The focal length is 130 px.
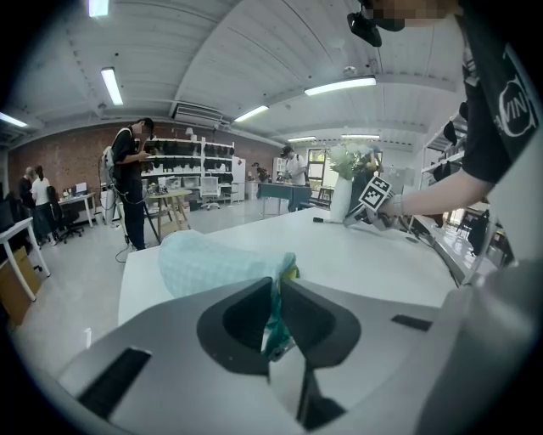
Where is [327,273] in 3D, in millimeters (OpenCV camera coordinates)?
(98, 106, 220)

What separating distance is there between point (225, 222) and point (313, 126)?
417.2 centimetres

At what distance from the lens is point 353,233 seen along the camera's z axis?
1.331 feet

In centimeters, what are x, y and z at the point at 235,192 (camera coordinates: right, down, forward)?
(-131.3, -82.0, 414.0)

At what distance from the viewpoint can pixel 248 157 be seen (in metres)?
4.591

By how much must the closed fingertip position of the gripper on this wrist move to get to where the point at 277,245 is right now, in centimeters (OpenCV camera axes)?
(0.0, 1.6, 20.0)

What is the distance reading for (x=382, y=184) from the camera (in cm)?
31.9

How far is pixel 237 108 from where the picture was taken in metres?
2.900

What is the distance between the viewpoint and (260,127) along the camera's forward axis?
165.25 inches

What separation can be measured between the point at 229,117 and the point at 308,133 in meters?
2.894

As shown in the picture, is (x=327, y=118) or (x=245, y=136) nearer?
(x=327, y=118)

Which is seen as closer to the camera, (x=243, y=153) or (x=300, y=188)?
(x=300, y=188)

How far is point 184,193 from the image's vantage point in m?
1.341

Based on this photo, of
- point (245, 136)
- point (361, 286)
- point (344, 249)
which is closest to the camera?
point (361, 286)

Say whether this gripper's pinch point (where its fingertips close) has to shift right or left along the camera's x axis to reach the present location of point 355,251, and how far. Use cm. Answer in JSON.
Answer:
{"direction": "right", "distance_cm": 19.9}

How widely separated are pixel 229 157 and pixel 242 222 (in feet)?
7.932

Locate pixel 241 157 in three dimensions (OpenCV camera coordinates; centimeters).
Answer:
(-122.6, -218.2, 439.0)

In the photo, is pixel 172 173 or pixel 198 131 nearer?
pixel 172 173

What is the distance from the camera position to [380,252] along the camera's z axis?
0.933 ft

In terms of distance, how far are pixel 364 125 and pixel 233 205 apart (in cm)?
468.9

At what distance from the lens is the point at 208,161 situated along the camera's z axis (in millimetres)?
3301

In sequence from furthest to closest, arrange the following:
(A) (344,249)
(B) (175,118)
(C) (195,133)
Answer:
(C) (195,133) → (B) (175,118) → (A) (344,249)

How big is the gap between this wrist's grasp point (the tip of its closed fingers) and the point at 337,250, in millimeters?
243

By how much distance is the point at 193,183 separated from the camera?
3.130 metres

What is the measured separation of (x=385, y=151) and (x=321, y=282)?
19.774 ft

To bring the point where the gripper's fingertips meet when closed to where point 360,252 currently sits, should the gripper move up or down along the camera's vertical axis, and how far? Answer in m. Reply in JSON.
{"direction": "down", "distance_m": 0.038}

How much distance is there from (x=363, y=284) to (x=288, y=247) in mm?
176
